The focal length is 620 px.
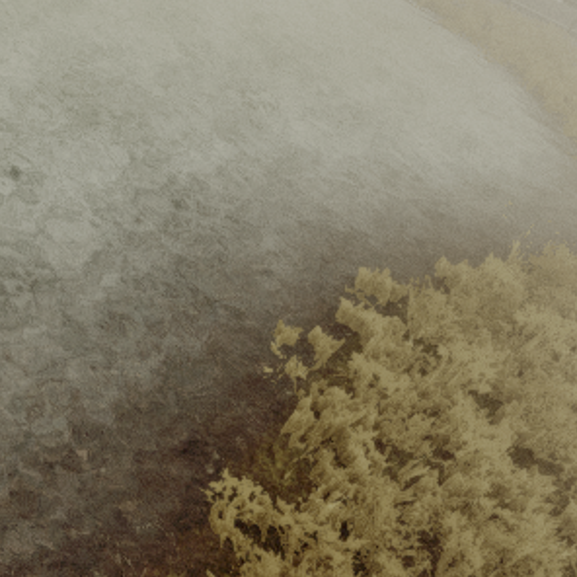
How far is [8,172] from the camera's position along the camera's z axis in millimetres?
6882

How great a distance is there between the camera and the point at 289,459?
5.67 m

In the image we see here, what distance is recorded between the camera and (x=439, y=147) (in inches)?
469

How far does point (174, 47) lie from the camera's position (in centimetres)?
1104

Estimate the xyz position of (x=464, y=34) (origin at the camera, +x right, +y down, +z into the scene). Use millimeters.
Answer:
(4669, -7026, 17756)

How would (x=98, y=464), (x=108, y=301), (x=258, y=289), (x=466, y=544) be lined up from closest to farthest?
1. (x=98, y=464)
2. (x=466, y=544)
3. (x=108, y=301)
4. (x=258, y=289)

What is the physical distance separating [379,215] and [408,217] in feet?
1.72

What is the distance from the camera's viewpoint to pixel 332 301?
7448mm

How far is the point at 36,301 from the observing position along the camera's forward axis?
5.73 m

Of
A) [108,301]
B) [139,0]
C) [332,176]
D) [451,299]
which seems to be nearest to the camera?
[108,301]

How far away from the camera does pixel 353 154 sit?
1040 centimetres

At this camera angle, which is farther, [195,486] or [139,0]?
[139,0]

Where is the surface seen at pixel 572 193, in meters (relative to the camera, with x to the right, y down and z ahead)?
(5.02, -1.79, 12.42)

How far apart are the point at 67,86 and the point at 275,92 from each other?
3.92 m

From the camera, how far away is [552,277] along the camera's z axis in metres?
8.88

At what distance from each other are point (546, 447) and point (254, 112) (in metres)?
6.42

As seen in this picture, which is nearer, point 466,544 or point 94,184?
point 466,544

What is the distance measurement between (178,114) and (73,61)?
1976 millimetres

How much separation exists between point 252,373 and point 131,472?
65.1 inches

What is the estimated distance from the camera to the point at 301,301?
285 inches

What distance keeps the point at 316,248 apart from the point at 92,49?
532 cm

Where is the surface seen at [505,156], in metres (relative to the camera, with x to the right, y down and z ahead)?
(4.01, -2.57, 12.68)

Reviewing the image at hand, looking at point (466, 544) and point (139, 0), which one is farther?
point (139, 0)
